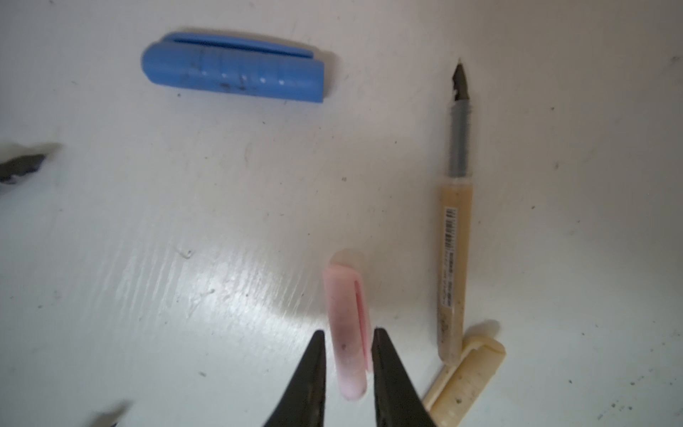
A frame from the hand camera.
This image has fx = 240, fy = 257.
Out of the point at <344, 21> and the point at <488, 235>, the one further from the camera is the point at <488, 235>.
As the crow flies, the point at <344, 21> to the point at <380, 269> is 3.7 inches.
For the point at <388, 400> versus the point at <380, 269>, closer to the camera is the point at <388, 400>.
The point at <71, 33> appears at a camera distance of 3.1 inches.
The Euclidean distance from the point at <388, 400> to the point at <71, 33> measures 5.7 inches.
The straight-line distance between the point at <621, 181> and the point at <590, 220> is 0.9 inches.
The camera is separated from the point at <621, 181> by 4.5 inches.
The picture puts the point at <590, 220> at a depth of 4.6 inches.
